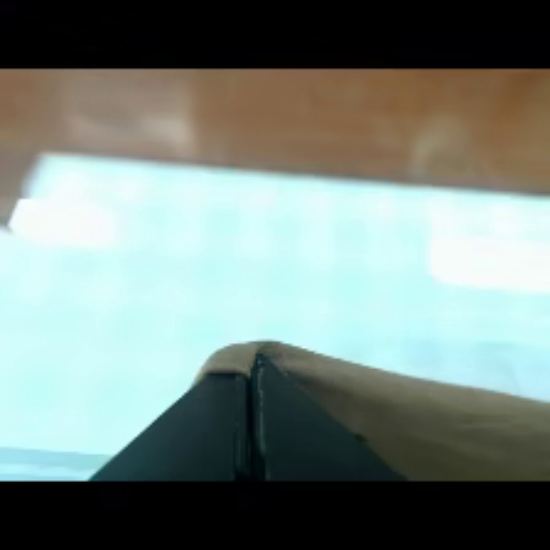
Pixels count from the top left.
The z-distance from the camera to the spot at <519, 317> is 66 cm.
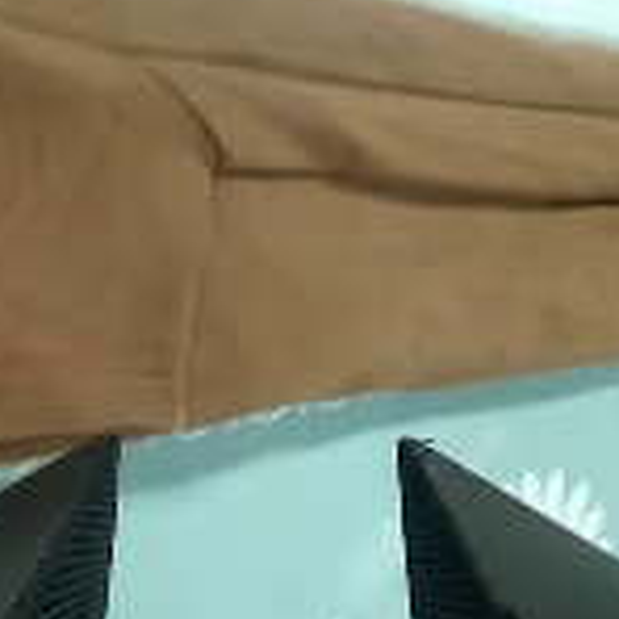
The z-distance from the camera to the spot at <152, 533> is 35 cm.
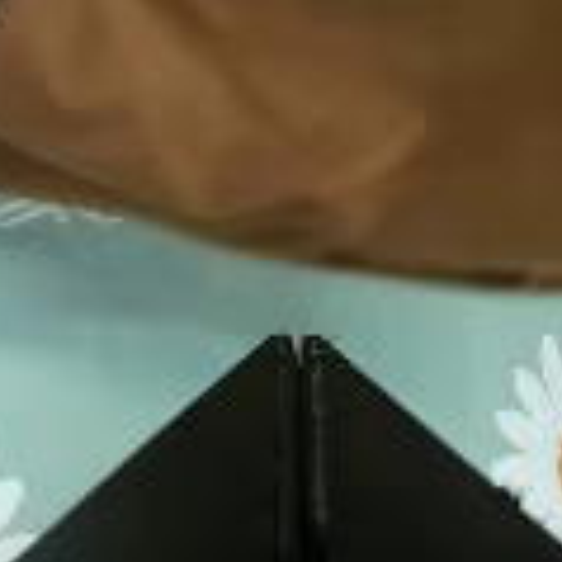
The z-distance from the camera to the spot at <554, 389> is 50 cm.
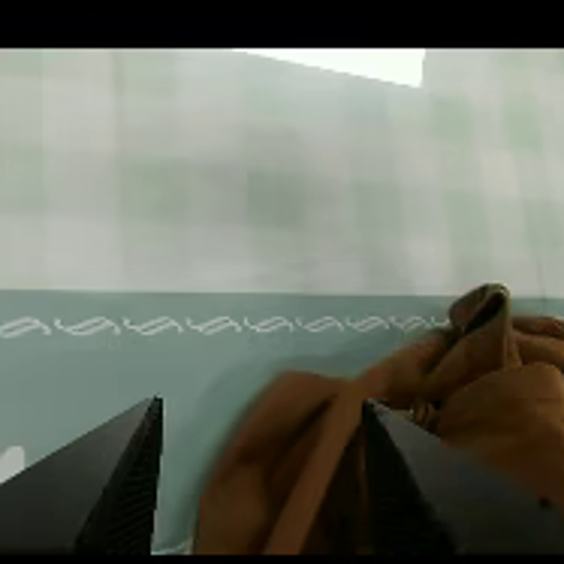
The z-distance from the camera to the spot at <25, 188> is 36 cm.
